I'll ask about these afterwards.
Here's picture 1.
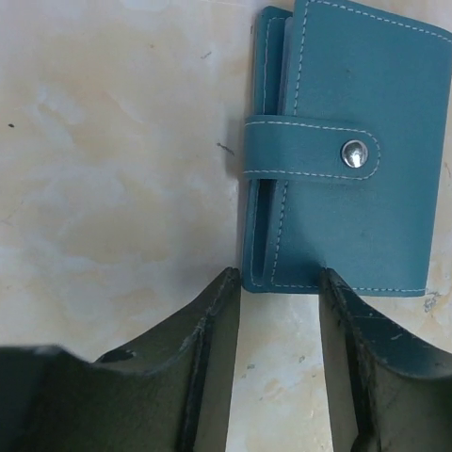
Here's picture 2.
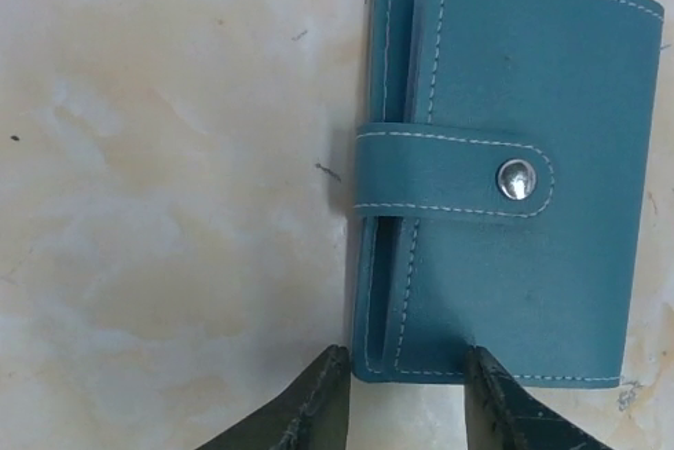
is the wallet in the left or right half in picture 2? right
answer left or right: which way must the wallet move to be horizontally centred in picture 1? left
